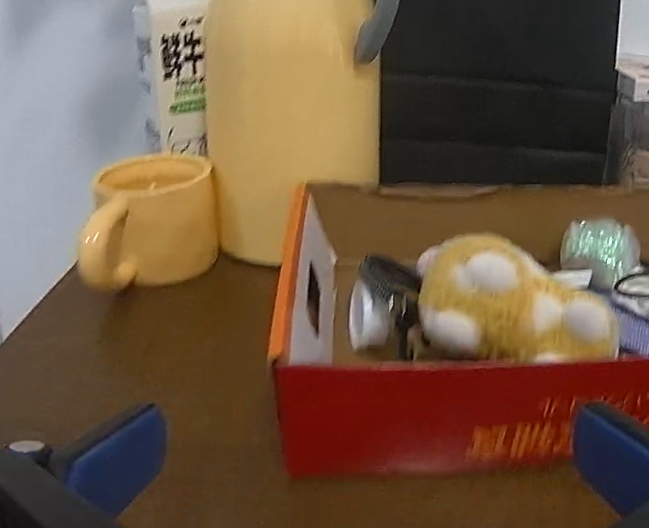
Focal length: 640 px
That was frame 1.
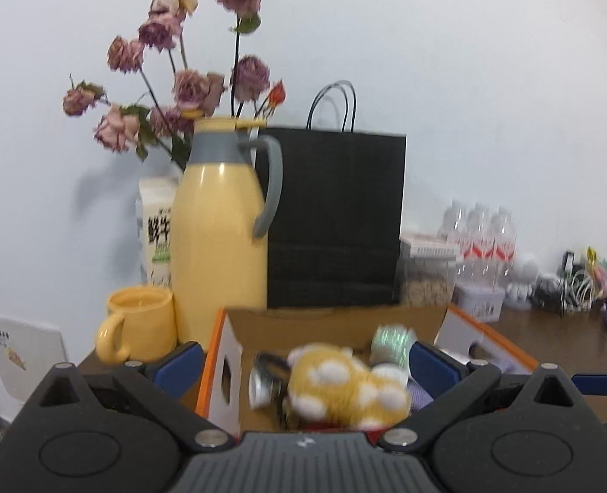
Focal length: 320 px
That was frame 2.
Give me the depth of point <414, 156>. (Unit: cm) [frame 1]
The camera sees point <414, 156> at a depth of 60.8 cm.
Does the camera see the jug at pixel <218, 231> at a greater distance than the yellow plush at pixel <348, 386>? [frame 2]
yes
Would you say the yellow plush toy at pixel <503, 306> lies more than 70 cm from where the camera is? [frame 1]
no
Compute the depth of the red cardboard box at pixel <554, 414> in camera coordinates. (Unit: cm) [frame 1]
The red cardboard box at pixel <554, 414> lies at roughly 27.6 cm from the camera.
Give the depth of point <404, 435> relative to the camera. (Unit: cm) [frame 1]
Measured from the camera, point <404, 435> is 28.3 cm away.
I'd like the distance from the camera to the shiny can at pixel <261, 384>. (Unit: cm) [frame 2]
The shiny can at pixel <261, 384> has a depth from the camera of 29.3 cm.
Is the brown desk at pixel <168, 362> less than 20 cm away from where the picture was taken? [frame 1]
no
